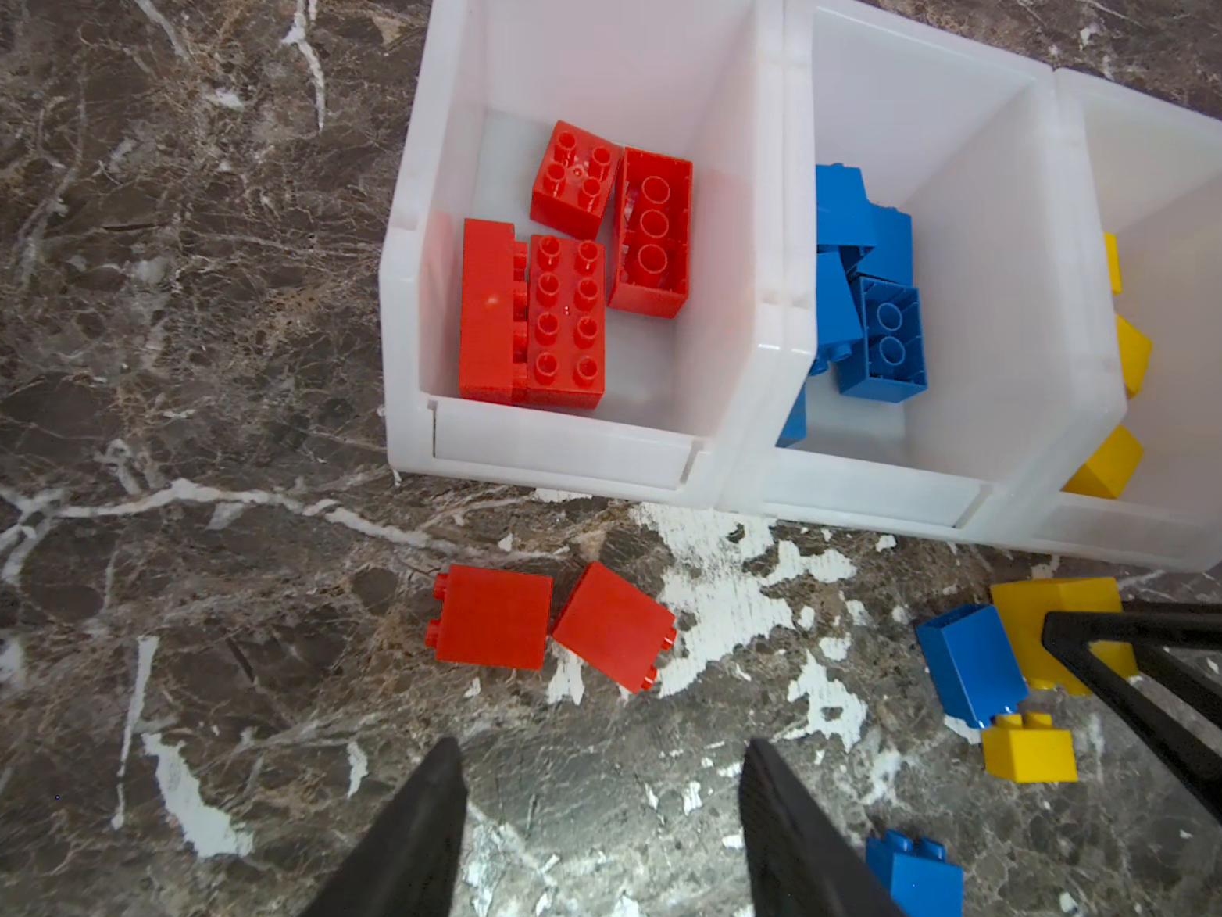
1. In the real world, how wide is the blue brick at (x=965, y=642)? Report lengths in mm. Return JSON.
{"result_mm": 37}
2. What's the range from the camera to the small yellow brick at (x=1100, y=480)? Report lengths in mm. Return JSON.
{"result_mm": 237}
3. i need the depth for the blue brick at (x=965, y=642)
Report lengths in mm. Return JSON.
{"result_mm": 228}
